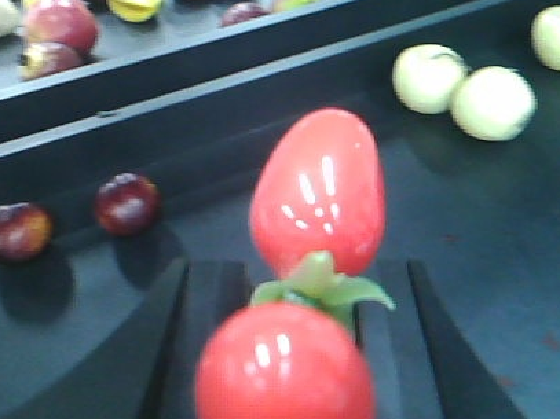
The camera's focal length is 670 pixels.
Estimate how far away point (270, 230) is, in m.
0.152
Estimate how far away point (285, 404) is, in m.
0.080
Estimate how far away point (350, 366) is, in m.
0.083
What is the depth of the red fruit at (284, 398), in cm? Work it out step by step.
Real size: about 2.3 cm
Edge pixels: (196, 398), (374, 398)
Apparent size = 374 - 196 = 178 px
Depth = focal length * real size / apparent size = 670 * 2.3 / 178 = 8.7 cm
